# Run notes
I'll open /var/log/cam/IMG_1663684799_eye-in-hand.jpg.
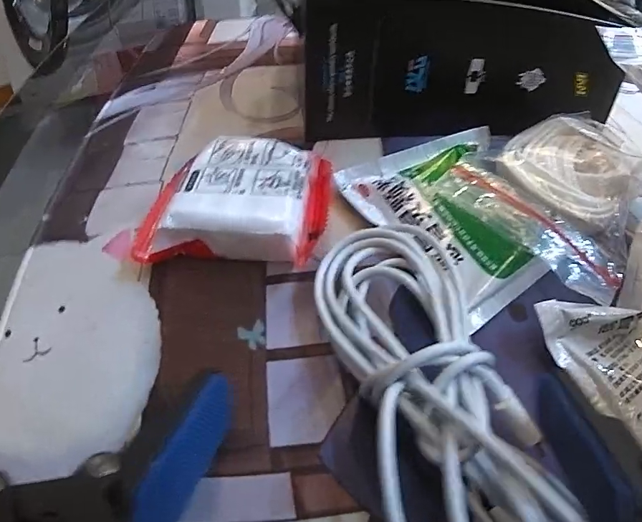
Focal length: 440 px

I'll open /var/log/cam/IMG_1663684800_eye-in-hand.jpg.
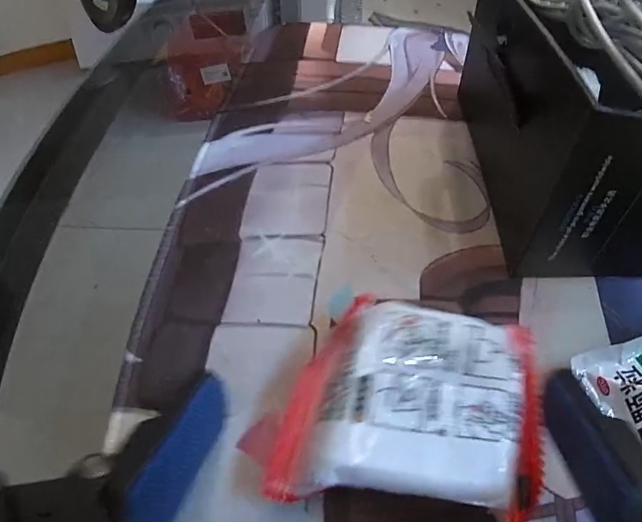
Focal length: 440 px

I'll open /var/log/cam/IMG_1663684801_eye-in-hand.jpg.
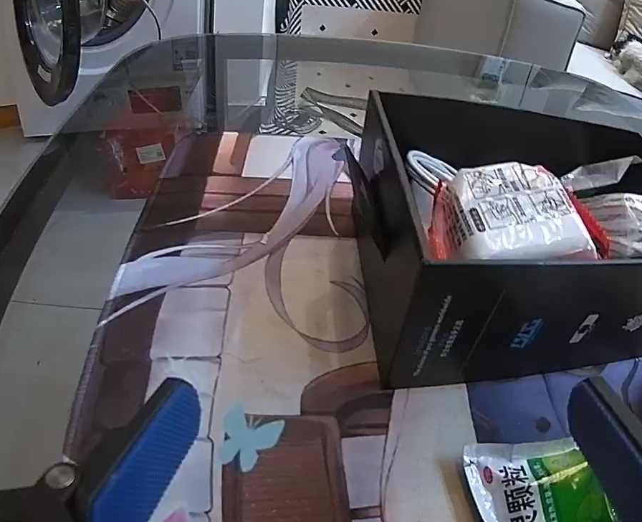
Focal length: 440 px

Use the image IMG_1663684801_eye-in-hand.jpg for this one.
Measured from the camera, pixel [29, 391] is 158 mm away.
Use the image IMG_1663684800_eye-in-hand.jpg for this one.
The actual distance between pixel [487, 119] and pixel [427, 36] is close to 125 mm.
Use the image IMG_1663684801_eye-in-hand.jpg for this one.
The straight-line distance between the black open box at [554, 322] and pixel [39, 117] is 1381 mm.
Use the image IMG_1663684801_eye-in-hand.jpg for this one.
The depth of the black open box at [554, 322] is 147 mm.
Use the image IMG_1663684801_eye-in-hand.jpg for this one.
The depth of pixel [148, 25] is 903 mm.
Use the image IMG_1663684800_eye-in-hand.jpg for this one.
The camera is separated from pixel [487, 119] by 166 mm.
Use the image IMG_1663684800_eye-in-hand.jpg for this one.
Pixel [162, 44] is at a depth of 270 mm.
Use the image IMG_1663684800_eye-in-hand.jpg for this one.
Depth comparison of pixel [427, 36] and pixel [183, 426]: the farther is pixel [427, 36].
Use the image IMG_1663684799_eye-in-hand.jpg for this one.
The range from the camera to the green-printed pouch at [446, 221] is 157 mm.
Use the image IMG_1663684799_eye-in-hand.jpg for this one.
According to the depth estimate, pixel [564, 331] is 124 mm from the camera.
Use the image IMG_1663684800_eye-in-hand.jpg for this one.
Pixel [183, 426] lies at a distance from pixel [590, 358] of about 115 mm.
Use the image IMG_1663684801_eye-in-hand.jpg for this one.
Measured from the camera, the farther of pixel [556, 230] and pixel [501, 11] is pixel [501, 11].
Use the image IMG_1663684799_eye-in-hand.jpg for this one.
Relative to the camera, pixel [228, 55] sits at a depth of 279 mm.
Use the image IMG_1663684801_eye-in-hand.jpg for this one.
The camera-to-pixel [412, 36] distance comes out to 1476 mm.
